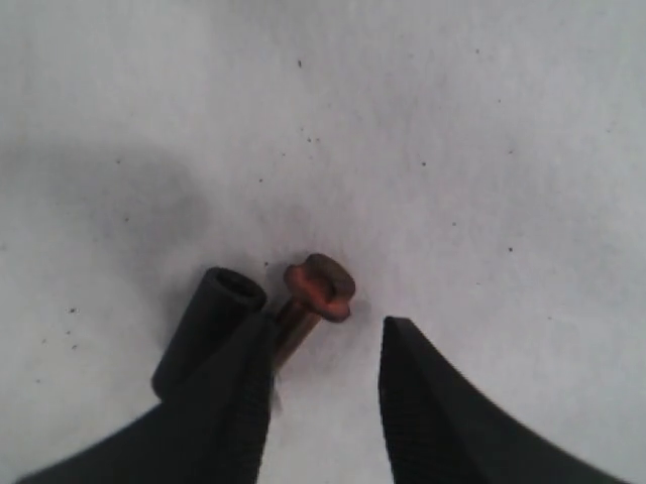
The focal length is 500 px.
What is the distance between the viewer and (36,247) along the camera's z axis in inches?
5.17

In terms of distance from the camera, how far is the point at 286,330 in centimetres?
12.1

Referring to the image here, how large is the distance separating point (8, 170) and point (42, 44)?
0.033 metres

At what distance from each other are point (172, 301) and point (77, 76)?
6.0 centimetres

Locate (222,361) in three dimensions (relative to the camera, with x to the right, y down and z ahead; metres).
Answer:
(-0.019, 0.026, 0.092)

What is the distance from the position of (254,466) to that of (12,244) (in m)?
0.087

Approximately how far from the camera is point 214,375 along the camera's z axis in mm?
87

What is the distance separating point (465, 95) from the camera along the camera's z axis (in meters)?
0.110

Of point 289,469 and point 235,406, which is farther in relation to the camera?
point 289,469

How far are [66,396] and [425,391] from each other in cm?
10.3

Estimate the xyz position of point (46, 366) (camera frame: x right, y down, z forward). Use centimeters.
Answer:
(-7.5, 4.0, 13.6)

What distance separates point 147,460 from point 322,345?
0.065 meters

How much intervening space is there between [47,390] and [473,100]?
0.437 ft

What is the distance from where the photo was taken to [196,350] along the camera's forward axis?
0.396 feet

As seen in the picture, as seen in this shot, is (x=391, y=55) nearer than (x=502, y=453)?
No

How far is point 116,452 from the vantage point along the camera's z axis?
0.064 meters

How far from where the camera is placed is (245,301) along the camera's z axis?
0.117 m

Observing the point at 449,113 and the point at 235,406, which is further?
the point at 449,113

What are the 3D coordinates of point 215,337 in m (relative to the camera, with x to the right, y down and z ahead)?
(-0.026, 0.028, 0.119)

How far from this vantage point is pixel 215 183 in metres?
0.121

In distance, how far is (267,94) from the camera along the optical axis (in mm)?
116
